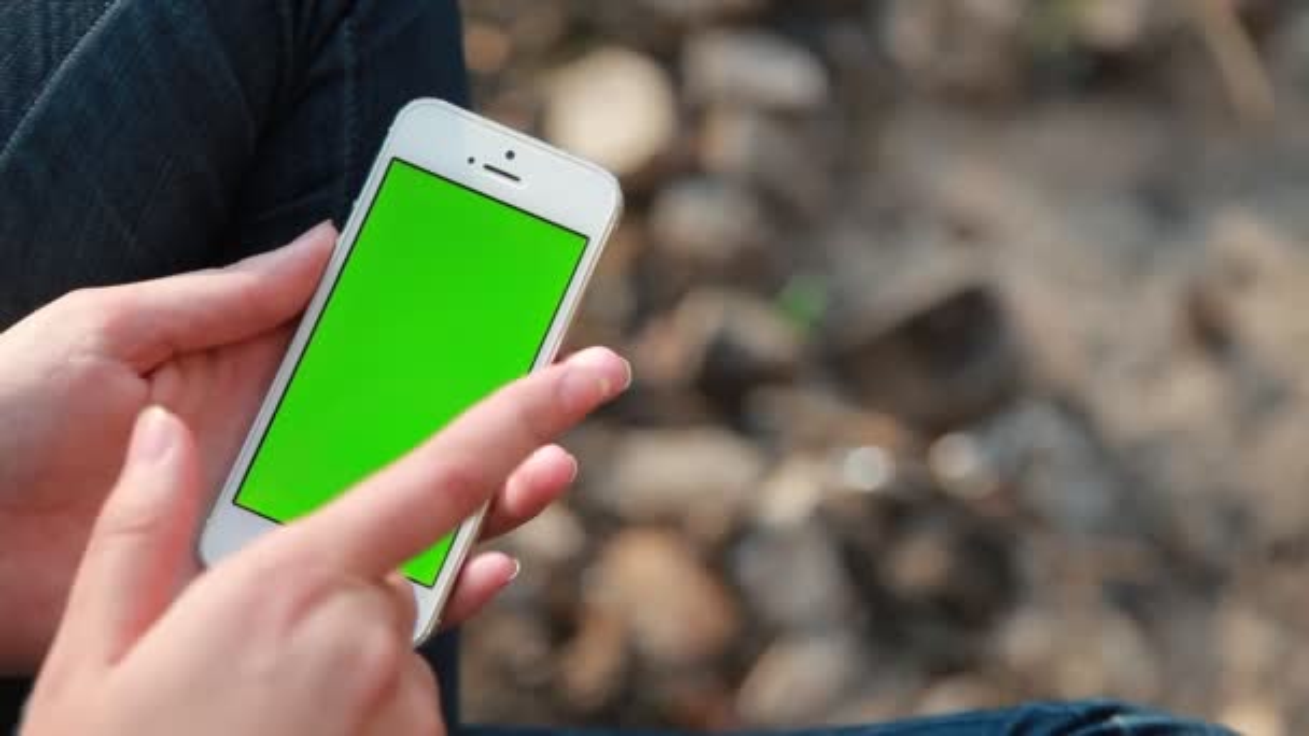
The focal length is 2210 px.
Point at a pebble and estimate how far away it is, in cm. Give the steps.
Location: (681, 478)
Opposite edges: (586, 485), (763, 474)
Span in the image = √((763 − 586)² + (485 − 474)²) = 177 px
Actual span ≈ 6.4 cm
Distance from the camera = focal length × actual span ÷ span in the image = 2210 × 6.4 ÷ 177 = 79.9 cm
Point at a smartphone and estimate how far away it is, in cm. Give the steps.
Location: (418, 323)
Opposite edges: (216, 560), (539, 143)
Span in the image = √((539 − 216)² + (560 − 143)²) = 527 px
Actual span ≈ 14.0 cm
Distance from the camera = focal length × actual span ÷ span in the image = 2210 × 14.0 ÷ 527 = 58.7 cm
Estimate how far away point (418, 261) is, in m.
0.59
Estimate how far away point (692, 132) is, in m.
0.85
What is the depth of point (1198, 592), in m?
0.81
